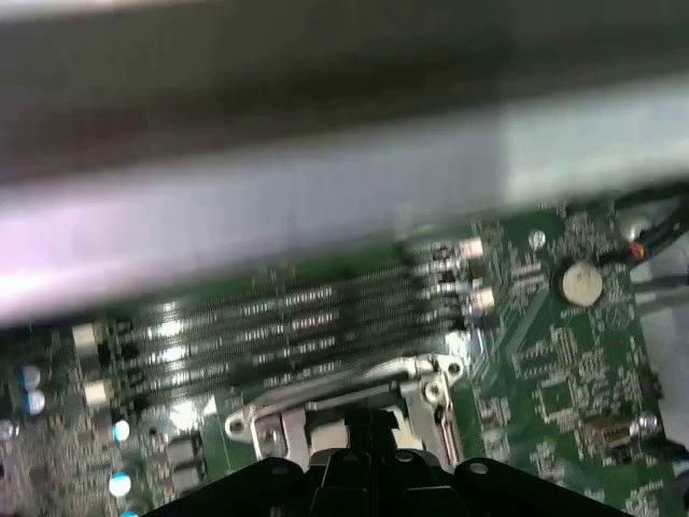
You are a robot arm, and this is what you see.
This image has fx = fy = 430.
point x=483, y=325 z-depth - 17.5 centimetres
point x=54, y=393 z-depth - 16.4 centimetres
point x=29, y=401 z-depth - 15.6 centimetres
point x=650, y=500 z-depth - 19.9 centimetres
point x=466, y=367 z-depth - 18.8 centimetres
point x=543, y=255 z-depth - 19.6 centimetres
